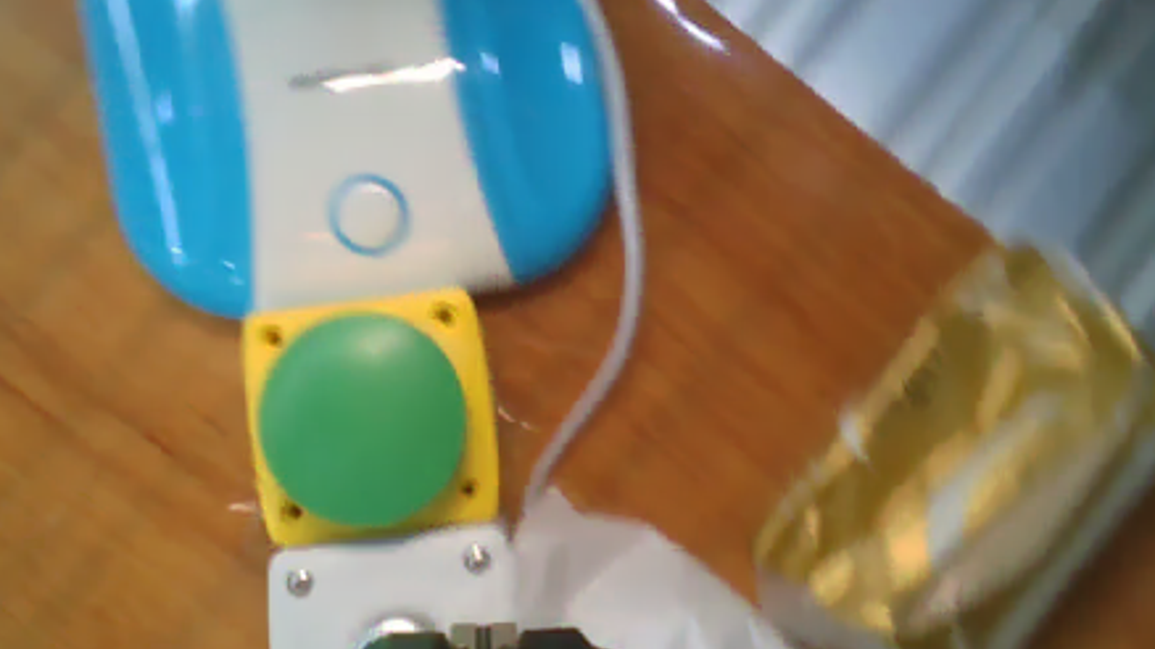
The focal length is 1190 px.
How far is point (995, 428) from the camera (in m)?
0.389
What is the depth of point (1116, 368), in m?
0.378
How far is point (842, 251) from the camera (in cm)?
42.9
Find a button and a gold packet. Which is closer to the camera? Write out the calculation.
Button: at (359, 418), depth ≈ 34.0 cm
Gold packet: at (974, 486), depth ≈ 37.9 cm
Depths: 34.0 < 37.9
Closer: button
